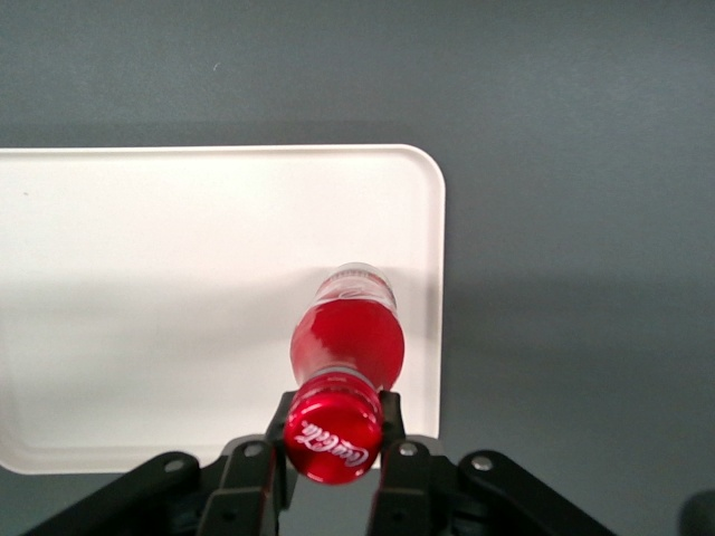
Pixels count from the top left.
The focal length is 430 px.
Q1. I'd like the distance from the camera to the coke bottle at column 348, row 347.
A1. 17.0 cm.

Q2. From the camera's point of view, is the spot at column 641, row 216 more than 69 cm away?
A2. Nope.

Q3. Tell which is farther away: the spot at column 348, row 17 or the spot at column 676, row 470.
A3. The spot at column 676, row 470.

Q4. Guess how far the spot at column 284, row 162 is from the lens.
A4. 32.0 cm.

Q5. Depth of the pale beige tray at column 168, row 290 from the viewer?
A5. 33.4 cm.

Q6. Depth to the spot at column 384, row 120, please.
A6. 31.9 cm.

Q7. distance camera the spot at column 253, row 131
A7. 31.8 cm.

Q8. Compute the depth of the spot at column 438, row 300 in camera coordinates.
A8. 34.2 cm.

